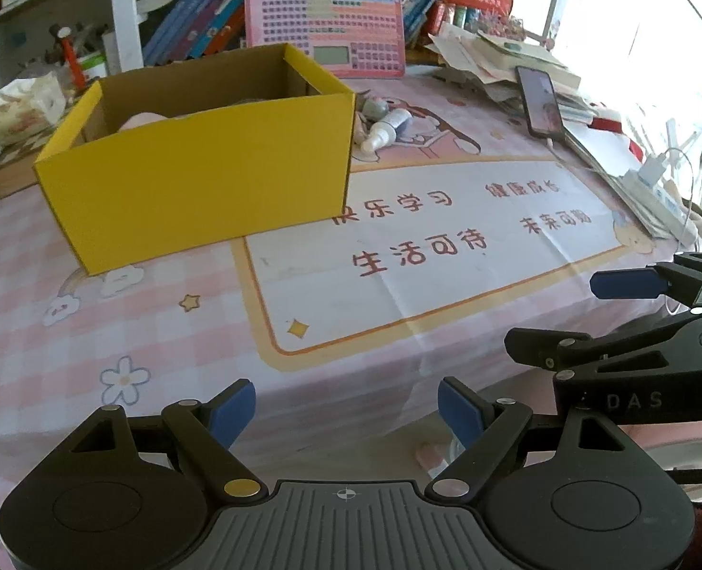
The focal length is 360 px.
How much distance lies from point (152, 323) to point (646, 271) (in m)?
0.329

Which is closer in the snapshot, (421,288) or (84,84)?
(421,288)

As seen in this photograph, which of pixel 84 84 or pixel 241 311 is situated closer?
pixel 241 311

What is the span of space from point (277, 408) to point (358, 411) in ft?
0.211

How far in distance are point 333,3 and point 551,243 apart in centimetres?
59.3

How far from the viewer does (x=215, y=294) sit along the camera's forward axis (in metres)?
0.254

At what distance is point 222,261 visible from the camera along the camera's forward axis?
27.6cm

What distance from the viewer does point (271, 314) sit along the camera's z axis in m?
0.248

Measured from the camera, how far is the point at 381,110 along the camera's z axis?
438 mm

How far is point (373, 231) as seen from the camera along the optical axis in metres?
0.316

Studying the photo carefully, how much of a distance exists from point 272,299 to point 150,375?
104 millimetres

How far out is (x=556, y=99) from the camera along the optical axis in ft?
1.833

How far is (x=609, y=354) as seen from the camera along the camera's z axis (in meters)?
0.105

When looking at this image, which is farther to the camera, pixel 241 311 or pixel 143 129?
pixel 241 311

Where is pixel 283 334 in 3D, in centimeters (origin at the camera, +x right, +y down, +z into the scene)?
(-4.6, 3.3, 23.8)

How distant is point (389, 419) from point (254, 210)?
0.202 metres

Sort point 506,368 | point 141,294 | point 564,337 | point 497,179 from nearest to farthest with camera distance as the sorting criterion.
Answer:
point 564,337 → point 141,294 → point 506,368 → point 497,179

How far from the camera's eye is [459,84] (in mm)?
689

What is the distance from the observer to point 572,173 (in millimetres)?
472

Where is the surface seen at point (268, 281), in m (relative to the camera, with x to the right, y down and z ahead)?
(-0.063, -0.003, 0.267)

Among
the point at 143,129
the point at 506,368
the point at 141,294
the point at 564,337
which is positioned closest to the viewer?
the point at 564,337

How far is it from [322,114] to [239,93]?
0.217m

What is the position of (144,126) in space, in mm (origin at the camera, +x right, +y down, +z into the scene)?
(-133, -104, 186)
